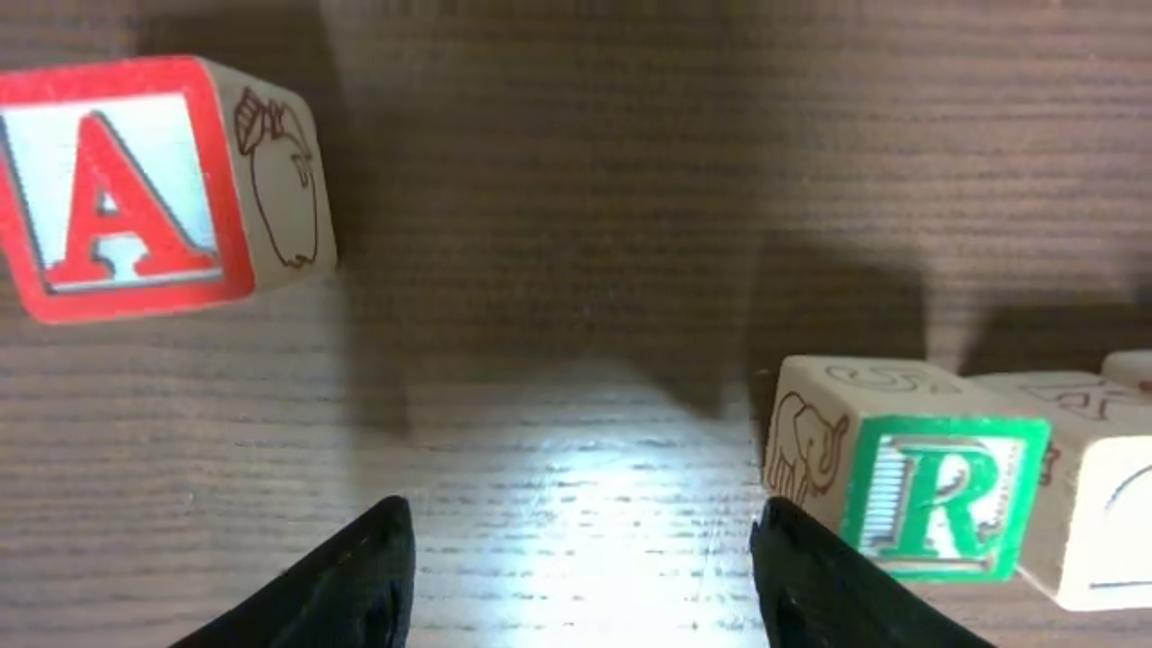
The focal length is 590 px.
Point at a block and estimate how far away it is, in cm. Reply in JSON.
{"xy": [166, 218], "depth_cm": 7.2}
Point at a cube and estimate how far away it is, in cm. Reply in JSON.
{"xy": [1086, 560], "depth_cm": 9.2}
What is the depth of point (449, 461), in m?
0.11
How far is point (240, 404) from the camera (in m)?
0.11
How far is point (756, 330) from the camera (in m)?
0.11
